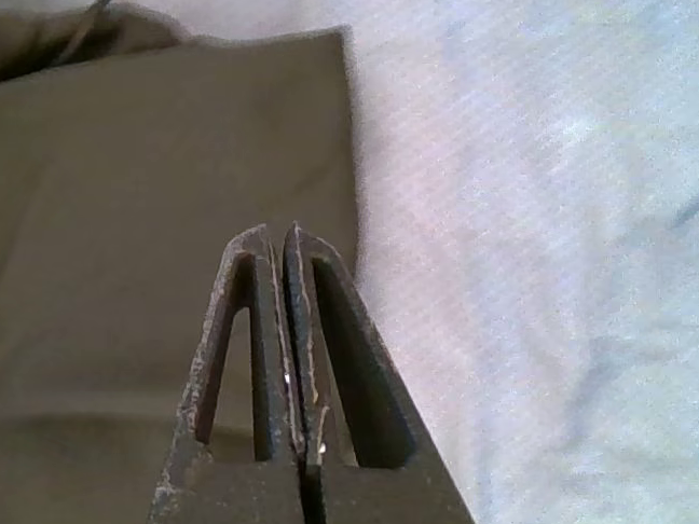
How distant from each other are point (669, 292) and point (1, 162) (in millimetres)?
382

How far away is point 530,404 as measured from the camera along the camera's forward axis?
41.6 cm

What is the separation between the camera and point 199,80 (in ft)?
1.135

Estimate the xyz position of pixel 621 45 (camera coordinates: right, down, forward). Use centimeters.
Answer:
(15.6, -12.7, 44.5)

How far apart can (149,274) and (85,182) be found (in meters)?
0.058

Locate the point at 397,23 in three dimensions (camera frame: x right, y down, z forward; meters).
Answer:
(0.026, -0.143, 0.428)

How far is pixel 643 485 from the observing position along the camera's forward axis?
42.5 centimetres

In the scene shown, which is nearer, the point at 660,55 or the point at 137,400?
the point at 137,400

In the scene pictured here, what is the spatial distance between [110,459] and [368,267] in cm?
17.8

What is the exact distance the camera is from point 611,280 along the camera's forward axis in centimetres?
43.5

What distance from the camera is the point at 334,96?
370 millimetres

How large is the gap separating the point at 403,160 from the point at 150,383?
0.645ft

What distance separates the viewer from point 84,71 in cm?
32.6

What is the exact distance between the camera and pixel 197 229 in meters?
0.351

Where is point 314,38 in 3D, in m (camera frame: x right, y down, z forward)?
(-0.020, -0.116, 0.364)

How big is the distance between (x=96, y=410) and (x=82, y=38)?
0.200 m

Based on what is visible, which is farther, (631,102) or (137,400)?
(631,102)

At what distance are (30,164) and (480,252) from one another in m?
0.255

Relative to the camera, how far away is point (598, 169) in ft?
1.433

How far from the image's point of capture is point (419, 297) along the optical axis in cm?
41.0
